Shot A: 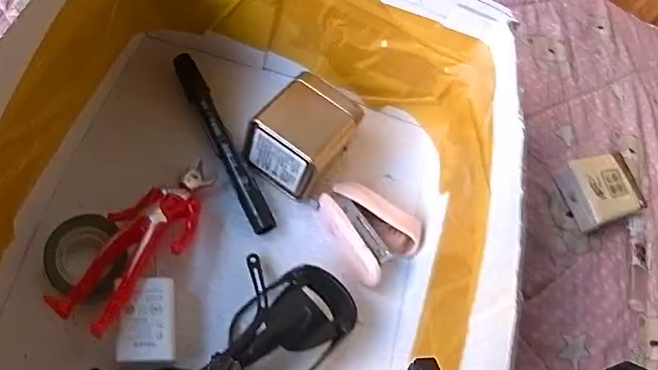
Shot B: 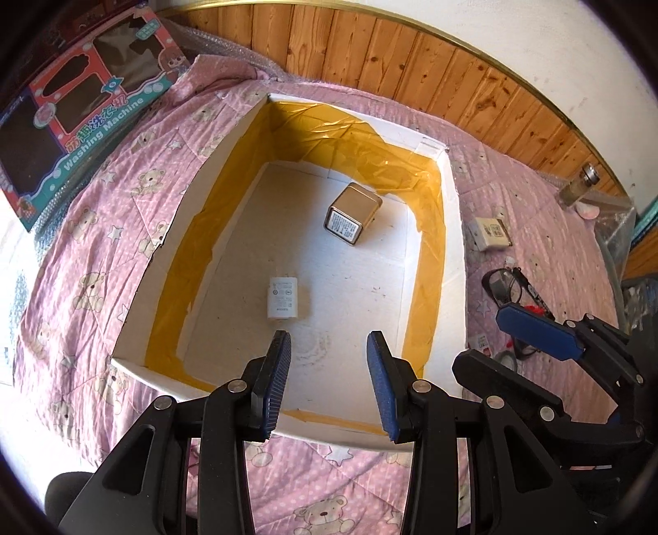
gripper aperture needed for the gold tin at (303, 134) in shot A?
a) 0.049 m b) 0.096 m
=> a
